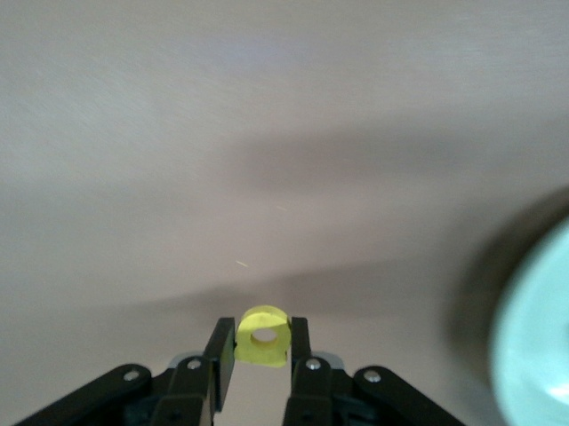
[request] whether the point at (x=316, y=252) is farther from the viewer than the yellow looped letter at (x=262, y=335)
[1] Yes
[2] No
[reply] 1
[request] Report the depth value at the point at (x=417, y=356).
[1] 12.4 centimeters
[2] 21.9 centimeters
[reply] 2
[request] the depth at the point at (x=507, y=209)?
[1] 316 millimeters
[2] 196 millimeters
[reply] 2
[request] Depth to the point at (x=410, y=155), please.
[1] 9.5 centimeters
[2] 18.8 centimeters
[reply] 2
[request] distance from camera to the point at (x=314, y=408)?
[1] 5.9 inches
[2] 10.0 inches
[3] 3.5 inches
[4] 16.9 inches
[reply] 3
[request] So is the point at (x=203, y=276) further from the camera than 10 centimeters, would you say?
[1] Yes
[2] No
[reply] 1
